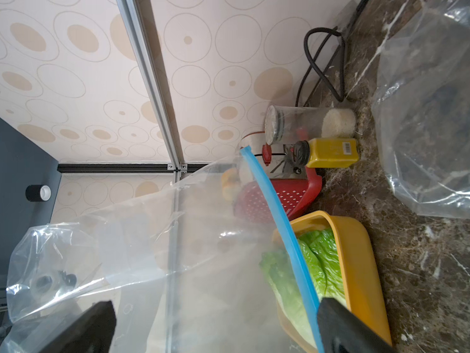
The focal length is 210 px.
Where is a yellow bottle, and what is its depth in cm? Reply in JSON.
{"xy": [317, 152], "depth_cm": 37.7}
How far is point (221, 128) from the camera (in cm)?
75.7
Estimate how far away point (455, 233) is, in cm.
23.6
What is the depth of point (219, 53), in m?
0.502
